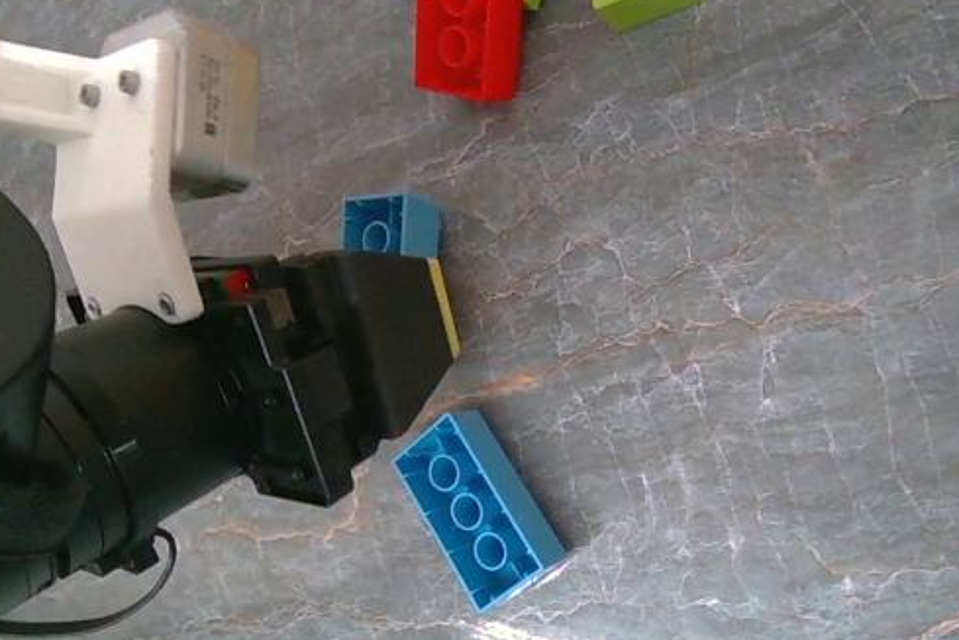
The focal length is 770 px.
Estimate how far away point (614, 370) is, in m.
0.263
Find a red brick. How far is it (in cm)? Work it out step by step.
Pixel: (463, 18)
Edges: (417, 22), (523, 23)
Span in pixels = √((523 − 417)² + (23 − 22)²) = 106 px
True span ≈ 3.7 cm
Depth = focal length × true span ÷ span in pixels = 770 × 3.7 ÷ 106 = 26.9 cm
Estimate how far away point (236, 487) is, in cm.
35.0
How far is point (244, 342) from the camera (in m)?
0.198
